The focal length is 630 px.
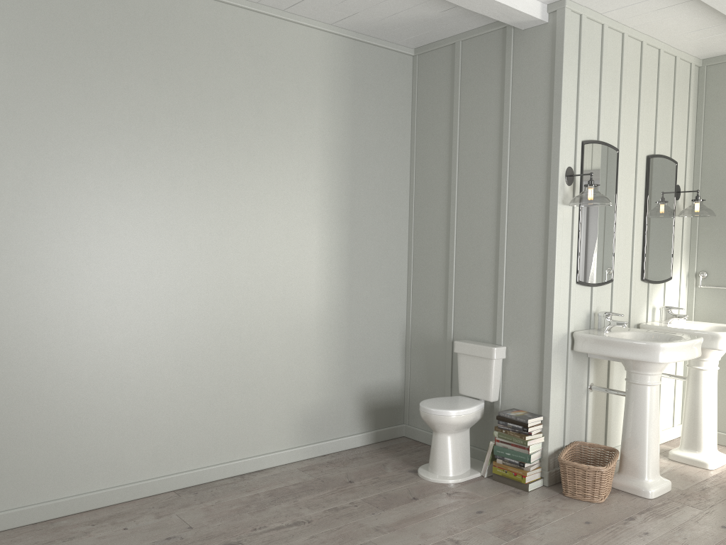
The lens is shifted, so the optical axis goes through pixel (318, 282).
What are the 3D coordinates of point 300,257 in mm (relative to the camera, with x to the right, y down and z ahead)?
(-114, -153, 3948)

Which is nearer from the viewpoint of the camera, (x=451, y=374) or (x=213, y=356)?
(x=213, y=356)

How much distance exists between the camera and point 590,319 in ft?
12.6

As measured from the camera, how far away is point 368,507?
131 inches

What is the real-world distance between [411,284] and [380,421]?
999mm

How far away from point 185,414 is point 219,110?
1728 mm

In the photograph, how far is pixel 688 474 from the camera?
3907 mm

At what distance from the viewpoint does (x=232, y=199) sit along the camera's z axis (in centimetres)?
363

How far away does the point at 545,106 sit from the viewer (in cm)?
362

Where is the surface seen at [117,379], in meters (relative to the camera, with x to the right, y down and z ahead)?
(-1.06, 0.51, 3.28)

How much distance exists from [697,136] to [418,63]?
7.01 ft

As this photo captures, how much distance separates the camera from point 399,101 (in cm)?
439

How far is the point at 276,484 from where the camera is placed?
3.62m

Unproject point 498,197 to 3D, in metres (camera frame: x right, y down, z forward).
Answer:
(1.11, -0.53, 3.90)

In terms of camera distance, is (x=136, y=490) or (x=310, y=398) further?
(x=310, y=398)

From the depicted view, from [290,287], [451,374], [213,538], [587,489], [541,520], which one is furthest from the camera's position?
[451,374]

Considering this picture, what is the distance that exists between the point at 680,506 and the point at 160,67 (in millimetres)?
3662

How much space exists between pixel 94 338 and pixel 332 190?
1.75 metres

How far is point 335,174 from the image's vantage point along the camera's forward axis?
408 centimetres

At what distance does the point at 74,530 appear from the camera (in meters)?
2.99

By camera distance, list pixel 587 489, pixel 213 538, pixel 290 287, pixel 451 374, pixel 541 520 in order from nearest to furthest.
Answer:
pixel 213 538, pixel 541 520, pixel 587 489, pixel 290 287, pixel 451 374

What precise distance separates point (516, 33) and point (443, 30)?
0.49 metres

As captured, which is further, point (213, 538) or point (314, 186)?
point (314, 186)
